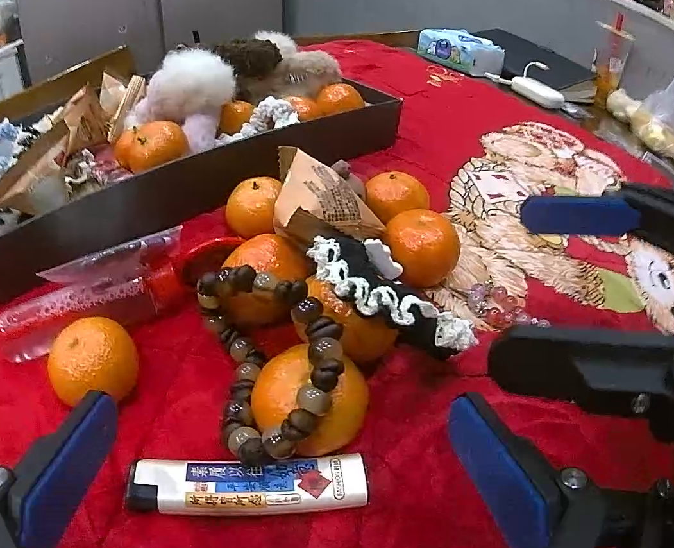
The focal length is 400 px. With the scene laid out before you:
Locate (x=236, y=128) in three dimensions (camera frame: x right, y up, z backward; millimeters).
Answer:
(-68, 103, -257)

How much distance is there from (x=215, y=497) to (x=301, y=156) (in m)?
0.14

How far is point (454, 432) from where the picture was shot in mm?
107

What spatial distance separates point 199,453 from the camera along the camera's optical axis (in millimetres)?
122

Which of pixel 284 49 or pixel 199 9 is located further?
pixel 199 9

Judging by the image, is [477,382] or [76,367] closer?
[76,367]

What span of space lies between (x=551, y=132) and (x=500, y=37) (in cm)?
49.2

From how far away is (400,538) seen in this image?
107 mm

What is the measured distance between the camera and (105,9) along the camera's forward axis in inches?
31.84

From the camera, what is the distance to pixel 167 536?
0.10m

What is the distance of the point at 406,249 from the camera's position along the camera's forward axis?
7.11 inches

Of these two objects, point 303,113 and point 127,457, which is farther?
point 303,113

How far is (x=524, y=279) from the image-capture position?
0.666 ft

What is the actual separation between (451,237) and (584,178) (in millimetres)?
236

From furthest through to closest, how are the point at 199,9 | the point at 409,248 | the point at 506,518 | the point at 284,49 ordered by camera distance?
the point at 199,9 → the point at 284,49 → the point at 409,248 → the point at 506,518

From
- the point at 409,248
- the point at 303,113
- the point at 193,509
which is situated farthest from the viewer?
the point at 303,113

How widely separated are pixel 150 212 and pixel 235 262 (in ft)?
0.27

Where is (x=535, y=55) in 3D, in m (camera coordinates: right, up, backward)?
(0.419, 0.438, -0.642)

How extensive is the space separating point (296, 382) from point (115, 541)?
0.274 feet

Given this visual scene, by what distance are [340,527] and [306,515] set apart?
0.01 metres

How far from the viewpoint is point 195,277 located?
162 millimetres

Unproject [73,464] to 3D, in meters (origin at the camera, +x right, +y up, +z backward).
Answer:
(-0.061, -0.046, -0.070)

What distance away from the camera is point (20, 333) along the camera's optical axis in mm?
129
